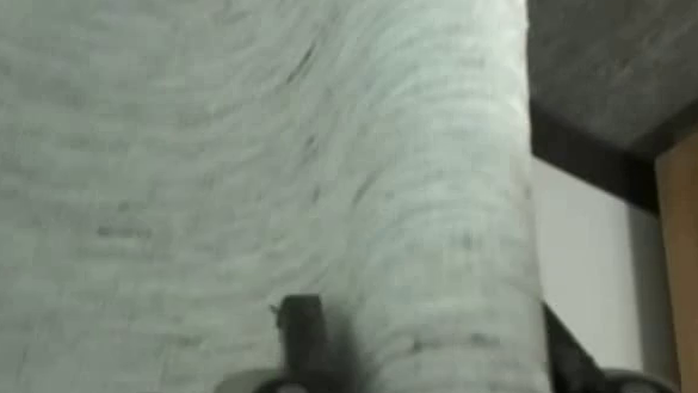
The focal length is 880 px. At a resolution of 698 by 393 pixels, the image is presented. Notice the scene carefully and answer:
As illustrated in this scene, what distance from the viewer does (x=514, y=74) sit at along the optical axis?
0.565 ft

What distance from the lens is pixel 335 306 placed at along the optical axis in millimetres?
164

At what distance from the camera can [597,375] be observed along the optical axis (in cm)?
13.7

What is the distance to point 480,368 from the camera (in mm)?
139

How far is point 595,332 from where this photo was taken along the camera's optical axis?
1909 millimetres

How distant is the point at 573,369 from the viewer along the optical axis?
141 millimetres

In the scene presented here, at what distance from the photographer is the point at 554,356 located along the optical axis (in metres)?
0.146

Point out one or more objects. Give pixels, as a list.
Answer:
- curtain (75, 165)

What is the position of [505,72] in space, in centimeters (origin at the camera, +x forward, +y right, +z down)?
(17.1, 2.9, -2.3)

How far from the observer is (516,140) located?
16.5 centimetres
